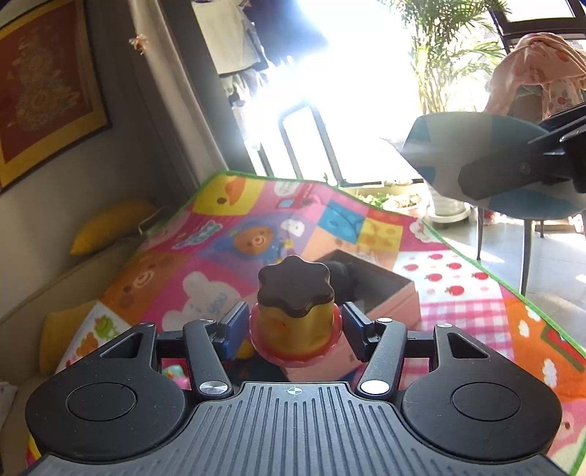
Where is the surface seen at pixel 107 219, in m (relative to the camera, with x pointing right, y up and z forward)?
(-0.721, 0.089, 0.882)

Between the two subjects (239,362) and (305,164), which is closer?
(239,362)

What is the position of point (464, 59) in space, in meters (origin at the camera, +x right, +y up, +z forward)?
(1.066, 1.144, 1.179)

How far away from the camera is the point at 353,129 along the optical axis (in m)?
2.465

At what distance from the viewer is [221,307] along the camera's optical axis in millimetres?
482

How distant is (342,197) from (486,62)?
1.551 meters

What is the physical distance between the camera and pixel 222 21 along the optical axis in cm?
142.4

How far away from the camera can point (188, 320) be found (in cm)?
45.5

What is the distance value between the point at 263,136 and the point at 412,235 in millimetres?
3322

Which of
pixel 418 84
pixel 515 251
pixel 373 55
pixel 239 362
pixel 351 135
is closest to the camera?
pixel 239 362

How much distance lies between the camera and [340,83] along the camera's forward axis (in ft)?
7.163

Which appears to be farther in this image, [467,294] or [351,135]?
[351,135]

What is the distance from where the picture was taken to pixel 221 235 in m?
0.601

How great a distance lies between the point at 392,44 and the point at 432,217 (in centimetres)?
125.5

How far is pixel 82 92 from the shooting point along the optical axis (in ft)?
2.906

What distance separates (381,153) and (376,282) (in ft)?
7.544

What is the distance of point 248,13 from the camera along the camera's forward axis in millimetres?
1533

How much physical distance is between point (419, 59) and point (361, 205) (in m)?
1.291

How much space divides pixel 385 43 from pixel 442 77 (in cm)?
57.4

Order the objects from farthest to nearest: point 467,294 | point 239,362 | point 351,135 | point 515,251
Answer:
point 351,135
point 515,251
point 239,362
point 467,294

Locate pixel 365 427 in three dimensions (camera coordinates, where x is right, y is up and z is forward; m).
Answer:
(0.014, -0.037, 0.045)

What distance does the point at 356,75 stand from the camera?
200.5 cm

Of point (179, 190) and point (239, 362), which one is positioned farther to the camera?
point (179, 190)
